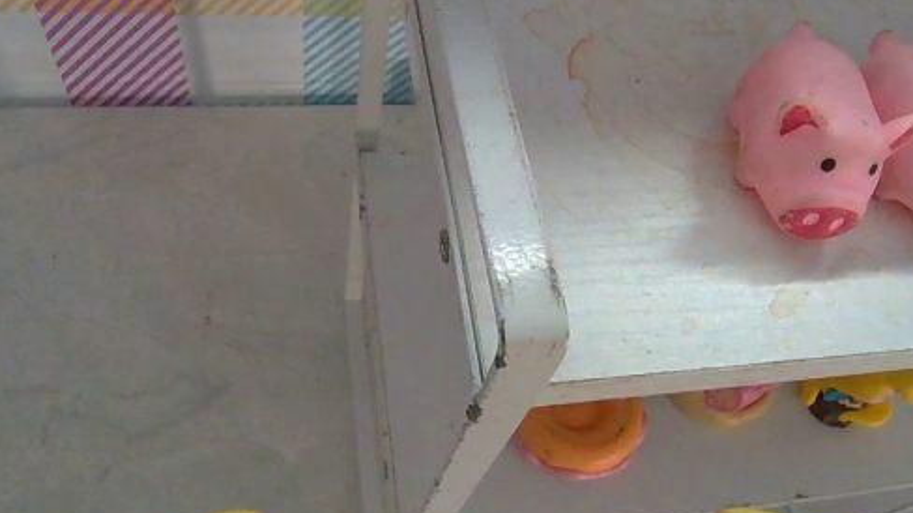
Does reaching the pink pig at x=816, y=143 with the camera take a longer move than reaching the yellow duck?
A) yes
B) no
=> B
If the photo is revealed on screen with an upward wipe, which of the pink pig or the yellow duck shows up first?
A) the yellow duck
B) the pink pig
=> A
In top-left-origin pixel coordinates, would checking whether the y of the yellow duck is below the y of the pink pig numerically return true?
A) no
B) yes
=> A
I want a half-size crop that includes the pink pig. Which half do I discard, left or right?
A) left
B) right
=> A
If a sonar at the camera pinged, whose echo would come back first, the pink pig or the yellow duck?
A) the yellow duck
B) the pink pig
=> B
